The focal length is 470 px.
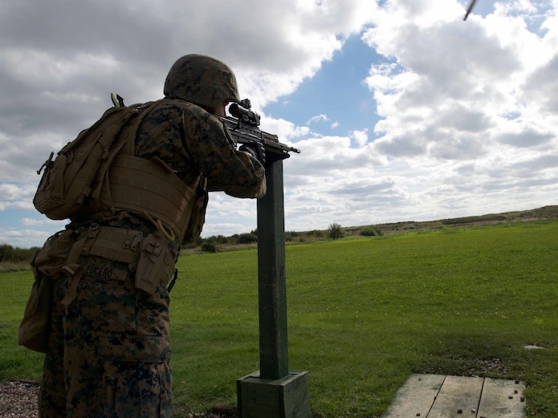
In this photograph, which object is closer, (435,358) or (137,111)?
(137,111)

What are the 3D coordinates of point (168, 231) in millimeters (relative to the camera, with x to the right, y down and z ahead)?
(-600, 122, 2582)

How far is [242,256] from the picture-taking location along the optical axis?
37.8m

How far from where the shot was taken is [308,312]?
12.6 meters

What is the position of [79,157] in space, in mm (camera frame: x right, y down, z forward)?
(-1059, -272, 2537)

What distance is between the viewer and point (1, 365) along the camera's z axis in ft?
22.7

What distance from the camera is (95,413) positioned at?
7.48 feet

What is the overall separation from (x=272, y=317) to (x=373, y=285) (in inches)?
566

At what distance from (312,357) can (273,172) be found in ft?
11.5

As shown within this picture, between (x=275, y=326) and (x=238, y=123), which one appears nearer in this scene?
(x=238, y=123)

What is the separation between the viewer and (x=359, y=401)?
15.5 ft

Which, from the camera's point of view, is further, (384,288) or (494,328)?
(384,288)

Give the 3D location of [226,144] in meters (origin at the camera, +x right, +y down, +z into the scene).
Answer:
(-0.29, -0.35, 2.61)

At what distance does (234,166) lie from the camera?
266 centimetres

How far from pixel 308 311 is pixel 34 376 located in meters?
7.53

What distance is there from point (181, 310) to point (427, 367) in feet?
29.3

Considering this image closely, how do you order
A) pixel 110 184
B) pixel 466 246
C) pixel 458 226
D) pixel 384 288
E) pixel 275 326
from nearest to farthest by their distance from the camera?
pixel 110 184 → pixel 275 326 → pixel 384 288 → pixel 466 246 → pixel 458 226

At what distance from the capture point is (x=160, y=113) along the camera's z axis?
2624 millimetres

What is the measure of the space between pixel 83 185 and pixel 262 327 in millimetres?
1981

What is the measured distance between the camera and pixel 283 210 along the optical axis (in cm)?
401

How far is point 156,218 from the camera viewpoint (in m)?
2.51

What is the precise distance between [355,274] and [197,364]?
15.3 m

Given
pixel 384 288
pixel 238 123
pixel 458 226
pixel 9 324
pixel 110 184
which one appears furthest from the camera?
pixel 458 226
